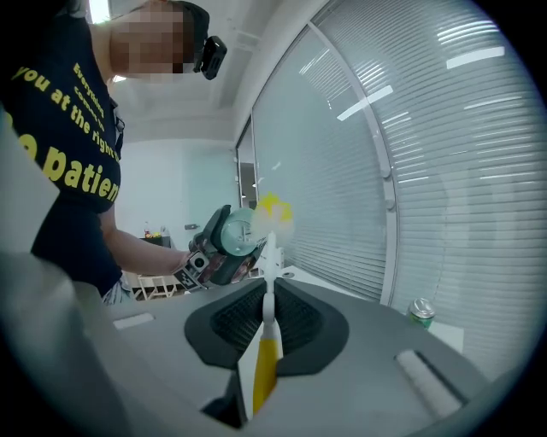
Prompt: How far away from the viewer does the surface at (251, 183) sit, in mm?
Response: About 2368 millimetres.

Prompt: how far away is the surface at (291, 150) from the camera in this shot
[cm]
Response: About 76.7 centimetres.

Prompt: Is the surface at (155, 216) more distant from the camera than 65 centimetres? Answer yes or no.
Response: Yes.

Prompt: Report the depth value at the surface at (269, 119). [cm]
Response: About 96.6 centimetres.

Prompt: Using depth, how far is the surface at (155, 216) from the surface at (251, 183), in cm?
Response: About 173.8 centimetres.

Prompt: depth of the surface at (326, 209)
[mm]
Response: About 582 millimetres.

